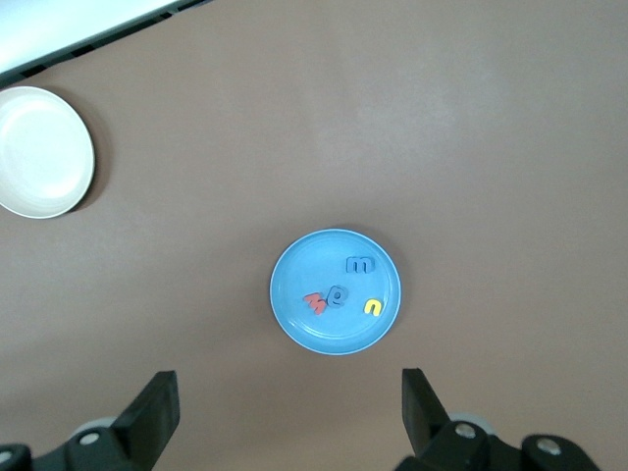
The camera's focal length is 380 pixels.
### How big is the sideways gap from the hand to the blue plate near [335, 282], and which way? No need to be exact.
4cm right

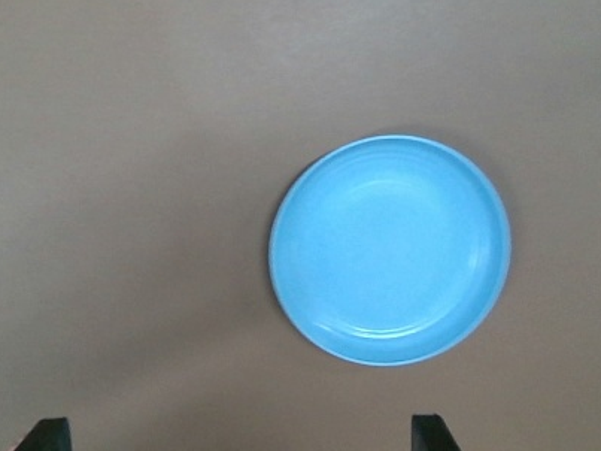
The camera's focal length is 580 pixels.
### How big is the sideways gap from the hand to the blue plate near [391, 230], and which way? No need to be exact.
11cm right

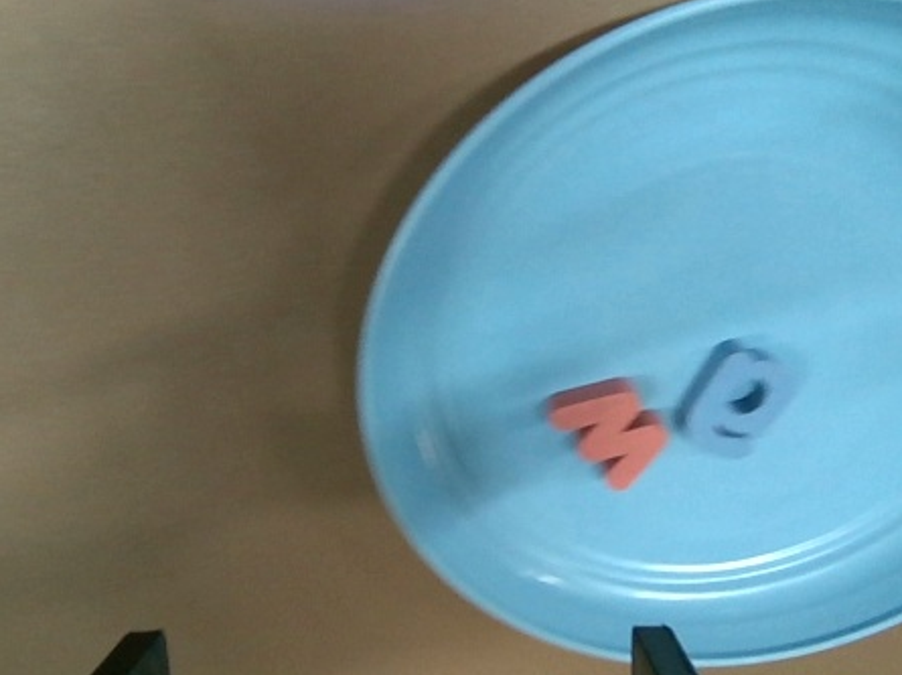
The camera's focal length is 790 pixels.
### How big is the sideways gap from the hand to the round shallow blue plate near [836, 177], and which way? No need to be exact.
11cm right

